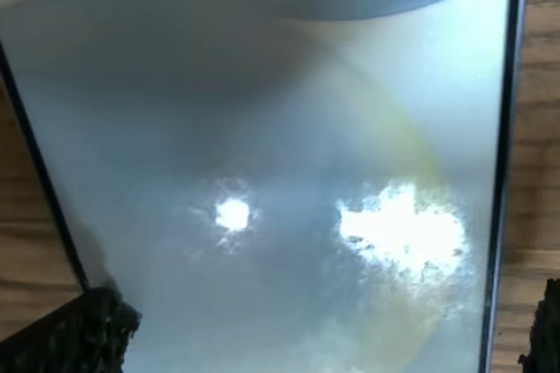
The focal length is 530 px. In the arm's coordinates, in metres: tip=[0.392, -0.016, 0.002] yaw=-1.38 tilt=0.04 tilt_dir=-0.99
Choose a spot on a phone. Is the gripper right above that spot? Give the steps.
Phone: at (247, 0)
Where the gripper would land: (331, 308)
Error right in the image: about -0.011 m
Error up in the image: about 0.057 m
Image right, in the arm's axes = (cos(yaw), sin(yaw)) = (cos(-1.38), sin(-1.38)) = (0.190, -0.982)
Image up, in the arm's axes = (-sin(yaw), cos(yaw)) = (0.982, 0.190)
Move = error right * image right + error up * image up = -0.011 * (0.190, -0.982) + 0.057 * (0.982, 0.190) = (0.054, 0.022) m
Goal = tip + move = (0.392, -0.016) + (0.054, 0.022) = (0.446, 0.006) m
Length of the move = sqrt(0.054^2 + 0.022^2) = 0.058 m
Lined up (within 0.02 m)? 0.058 >= 0.02, so no
